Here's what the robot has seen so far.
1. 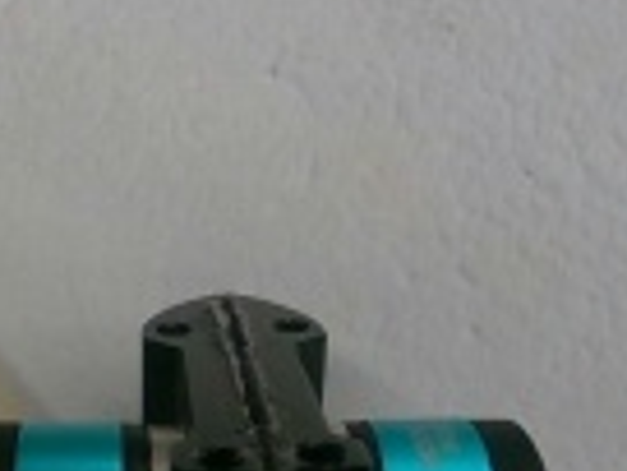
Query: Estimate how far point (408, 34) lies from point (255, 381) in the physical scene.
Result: 6.5 cm
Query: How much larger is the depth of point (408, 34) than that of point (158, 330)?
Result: 4.3 cm
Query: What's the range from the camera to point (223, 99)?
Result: 12.9 cm
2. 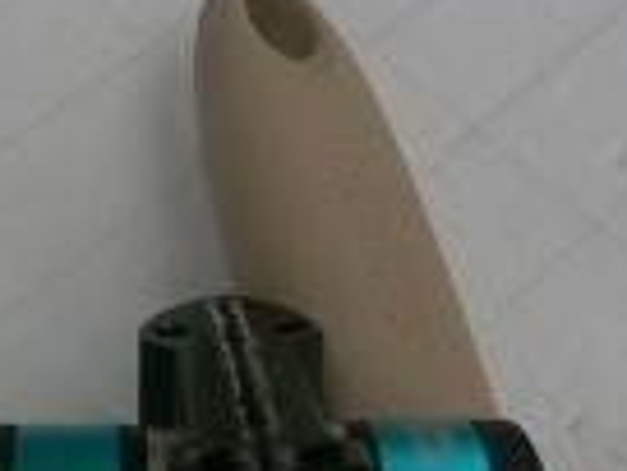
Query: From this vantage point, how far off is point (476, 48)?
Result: 14.8 cm
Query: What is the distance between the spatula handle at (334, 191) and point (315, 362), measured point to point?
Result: 1.8 cm
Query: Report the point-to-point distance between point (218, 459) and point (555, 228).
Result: 7.3 cm
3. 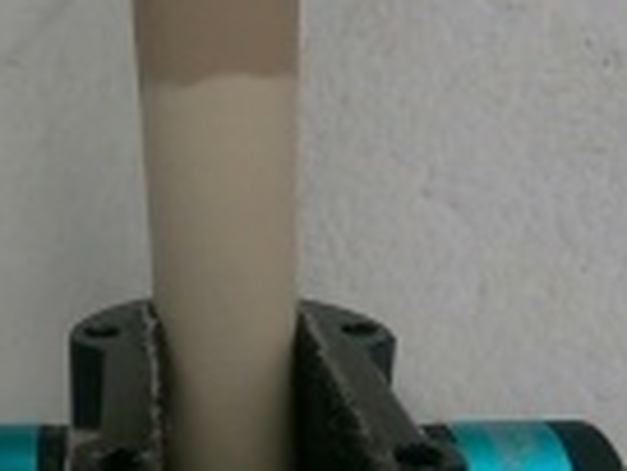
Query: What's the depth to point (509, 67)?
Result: 14.5 cm
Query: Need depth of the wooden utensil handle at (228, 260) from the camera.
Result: 8.9 cm
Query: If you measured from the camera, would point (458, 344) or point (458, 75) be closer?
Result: point (458, 344)
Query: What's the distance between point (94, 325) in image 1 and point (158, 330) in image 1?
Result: 2.5 cm
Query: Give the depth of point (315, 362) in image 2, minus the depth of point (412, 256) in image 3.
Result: -4.1 cm
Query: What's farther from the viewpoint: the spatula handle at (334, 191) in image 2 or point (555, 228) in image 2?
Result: point (555, 228) in image 2
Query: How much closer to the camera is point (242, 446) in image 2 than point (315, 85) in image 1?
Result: 5.8 cm
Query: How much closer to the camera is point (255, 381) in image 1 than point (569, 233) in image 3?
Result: 4.5 cm
